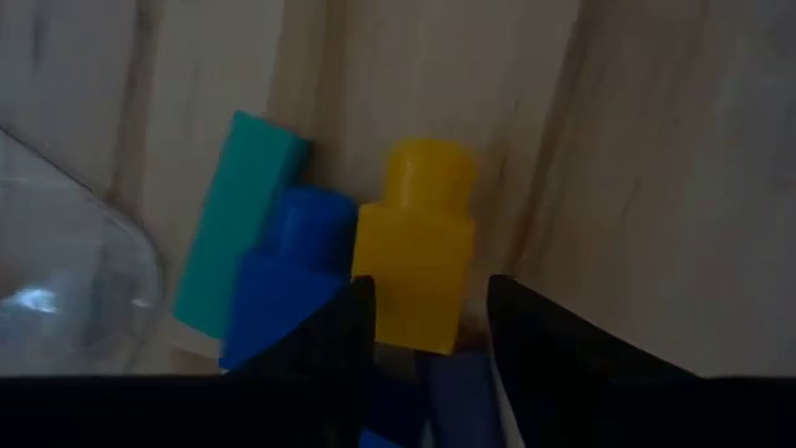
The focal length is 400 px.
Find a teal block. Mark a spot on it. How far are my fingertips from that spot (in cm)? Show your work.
Where the fingertips would meet: at (438, 298), depth ≈ 11.0 cm
Teal block: at (238, 224), depth ≈ 13.2 cm
Ahead = object depth - fingertip depth = 13.2 - 11.0 = 2.2 cm
Right of the fingertips ≈ -6.3 cm
Down from the fingertips ≈ -2.0 cm
Total distance = √(ahead² + right² + down²) = √(2.2² + (-6.3)² + (-2.0)²) = 7.0 cm
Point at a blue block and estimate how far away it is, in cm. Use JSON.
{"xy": [289, 280], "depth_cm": 11.7}
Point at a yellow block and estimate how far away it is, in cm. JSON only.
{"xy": [417, 250], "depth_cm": 10.8}
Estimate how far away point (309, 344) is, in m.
0.068
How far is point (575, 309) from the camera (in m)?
0.140
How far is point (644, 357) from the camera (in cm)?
6.4
